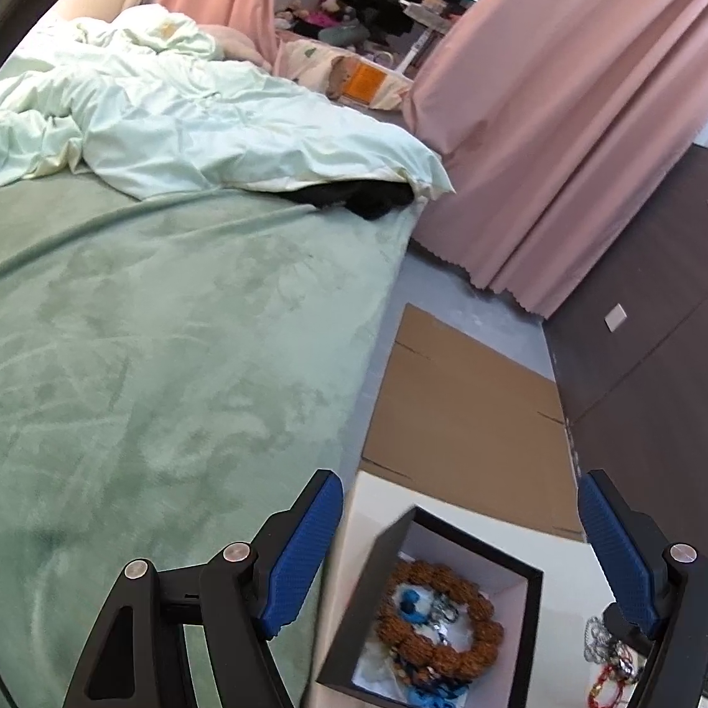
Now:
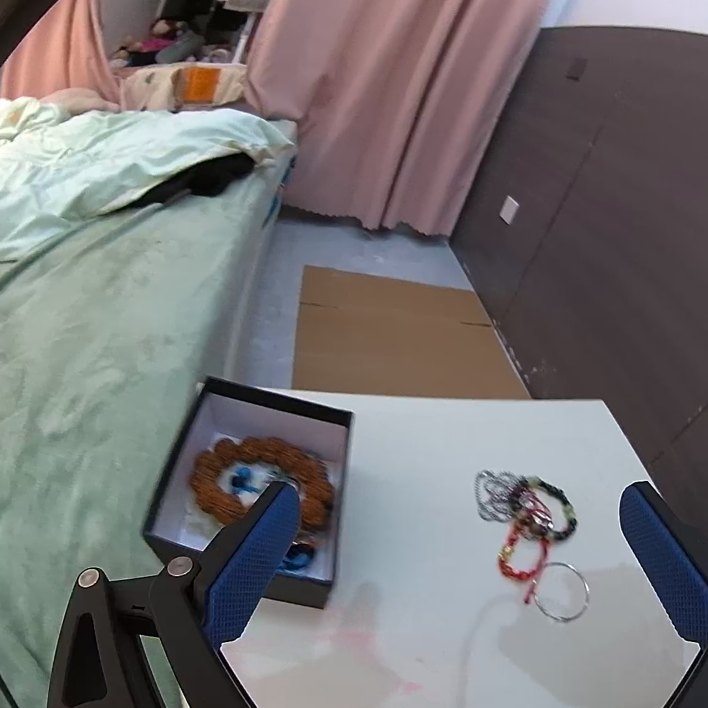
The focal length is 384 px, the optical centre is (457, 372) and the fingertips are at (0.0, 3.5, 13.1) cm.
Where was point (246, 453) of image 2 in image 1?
[419, 578]
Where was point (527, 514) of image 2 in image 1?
[617, 660]
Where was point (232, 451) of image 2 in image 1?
[407, 575]
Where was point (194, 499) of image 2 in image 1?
[377, 631]
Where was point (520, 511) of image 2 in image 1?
[614, 657]
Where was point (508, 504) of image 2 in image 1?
[606, 649]
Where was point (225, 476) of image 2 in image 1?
[395, 597]
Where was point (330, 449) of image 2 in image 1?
[496, 587]
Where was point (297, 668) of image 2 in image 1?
out of view
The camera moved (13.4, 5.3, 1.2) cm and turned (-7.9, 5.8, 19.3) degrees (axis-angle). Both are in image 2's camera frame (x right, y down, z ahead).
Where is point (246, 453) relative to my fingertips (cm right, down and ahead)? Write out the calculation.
Same point in image 1: (419, 578)
Lens distortion: too large to triangulate
Estimated depth: about 22.5 cm
Right of the camera: about -14.1 cm
Down from the camera: about 5.4 cm
Offset = (right, down, depth) - fingertips = (-14.1, 5.4, 22.5) - (0.0, 3.5, 13.1) = (-14.1, 1.9, 9.4) cm
Is that point where the fingertips would close? no
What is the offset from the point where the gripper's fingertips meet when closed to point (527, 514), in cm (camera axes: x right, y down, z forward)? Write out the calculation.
Same point in image 1: (617, 660)
Lens distortion: too large to triangulate
Estimated depth: about 28.7 cm
Right of the camera: about 5.5 cm
Down from the camera: about 11.3 cm
Offset = (right, down, depth) - fingertips = (5.5, 11.3, 28.7) - (0.0, 3.5, 13.1) = (5.5, 7.8, 15.6) cm
Is that point where the fingertips would close? no
